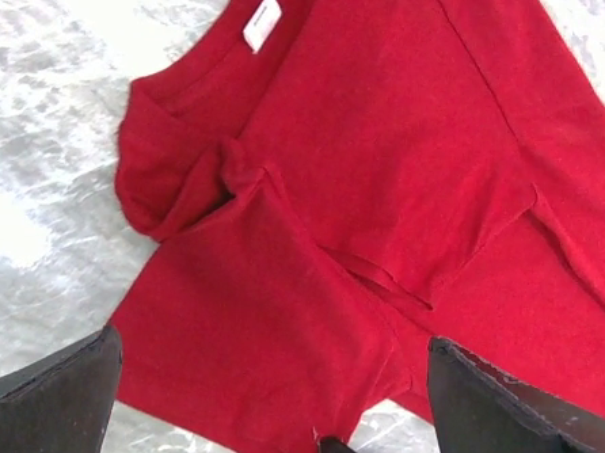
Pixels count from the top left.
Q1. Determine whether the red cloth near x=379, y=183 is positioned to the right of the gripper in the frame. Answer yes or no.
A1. Yes

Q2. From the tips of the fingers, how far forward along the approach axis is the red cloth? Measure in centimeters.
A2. About 18.4 cm.

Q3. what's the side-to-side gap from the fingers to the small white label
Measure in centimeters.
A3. 1.2 cm to the left, more or less.

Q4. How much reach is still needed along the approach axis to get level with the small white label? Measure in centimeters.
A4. Approximately 21.2 cm.

